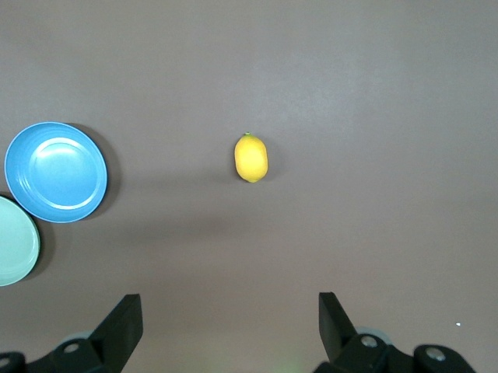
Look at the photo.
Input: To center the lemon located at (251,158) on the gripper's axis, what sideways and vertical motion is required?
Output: right 0.016 meters, then up 0.067 meters
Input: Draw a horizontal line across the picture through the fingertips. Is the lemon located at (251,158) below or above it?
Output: above
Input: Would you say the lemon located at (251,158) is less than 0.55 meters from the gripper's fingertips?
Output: yes
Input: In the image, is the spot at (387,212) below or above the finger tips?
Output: above
